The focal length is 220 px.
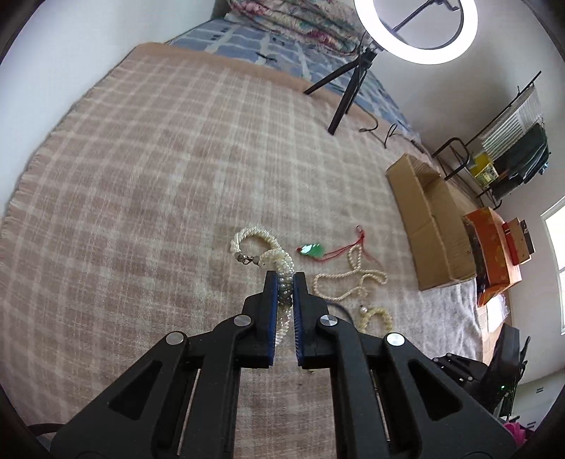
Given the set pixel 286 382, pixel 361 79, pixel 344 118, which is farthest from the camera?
pixel 344 118

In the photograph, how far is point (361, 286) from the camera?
258mm

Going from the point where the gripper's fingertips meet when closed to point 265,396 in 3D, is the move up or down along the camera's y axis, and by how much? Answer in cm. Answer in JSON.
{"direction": "down", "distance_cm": 13.2}

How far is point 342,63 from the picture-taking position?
2.904ft

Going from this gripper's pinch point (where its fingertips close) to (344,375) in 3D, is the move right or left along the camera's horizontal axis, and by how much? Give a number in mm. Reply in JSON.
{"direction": "right", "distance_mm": 18}

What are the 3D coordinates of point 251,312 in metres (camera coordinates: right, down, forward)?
(-0.013, 0.038, 0.085)

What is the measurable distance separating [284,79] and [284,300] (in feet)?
1.683

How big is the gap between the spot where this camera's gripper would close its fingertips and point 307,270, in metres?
0.114

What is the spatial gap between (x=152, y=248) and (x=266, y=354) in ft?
0.547

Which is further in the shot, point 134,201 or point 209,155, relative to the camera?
point 209,155

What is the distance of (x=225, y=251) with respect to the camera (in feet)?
0.693

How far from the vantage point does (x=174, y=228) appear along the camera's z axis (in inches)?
7.80

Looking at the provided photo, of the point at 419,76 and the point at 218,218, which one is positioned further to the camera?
the point at 419,76

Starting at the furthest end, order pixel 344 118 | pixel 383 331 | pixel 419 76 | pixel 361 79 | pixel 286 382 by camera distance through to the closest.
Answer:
pixel 419 76 > pixel 344 118 > pixel 361 79 > pixel 383 331 > pixel 286 382

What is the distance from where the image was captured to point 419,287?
0.995ft

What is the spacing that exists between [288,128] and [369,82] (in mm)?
938

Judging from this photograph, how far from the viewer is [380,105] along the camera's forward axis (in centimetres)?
73.3

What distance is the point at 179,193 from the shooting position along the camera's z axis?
0.216 m

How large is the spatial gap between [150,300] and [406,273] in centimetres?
35.0

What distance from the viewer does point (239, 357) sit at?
65mm

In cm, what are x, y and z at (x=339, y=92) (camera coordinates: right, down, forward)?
(18.1, -42.0, 59.8)

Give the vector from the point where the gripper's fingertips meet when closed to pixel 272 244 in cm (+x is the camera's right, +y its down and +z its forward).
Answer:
(-1.1, -1.1, 10.4)

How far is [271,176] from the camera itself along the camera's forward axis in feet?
0.921

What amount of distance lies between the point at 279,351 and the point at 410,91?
2.073 m

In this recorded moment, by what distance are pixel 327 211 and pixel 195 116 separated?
0.777 feet

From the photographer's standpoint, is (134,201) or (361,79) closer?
(134,201)

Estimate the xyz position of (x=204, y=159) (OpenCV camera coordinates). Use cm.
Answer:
(-9.8, -7.8, 24.9)
